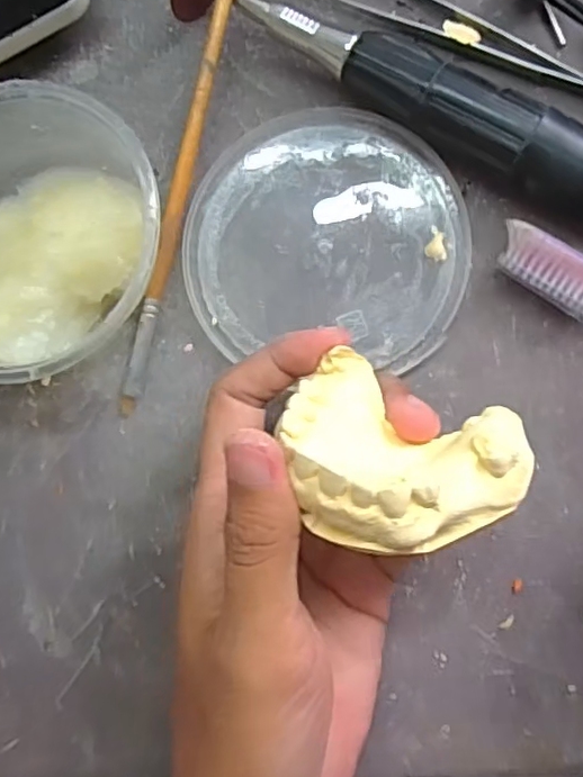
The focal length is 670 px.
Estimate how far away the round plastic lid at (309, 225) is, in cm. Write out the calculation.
Edge pixels: (182, 241), (471, 241)
Real size ≈ 10.8 cm
Apparent size = 471 − 182 = 289 px
Depth = focal length × real size / apparent size = 670 × 10.8 / 289 = 25.0 cm
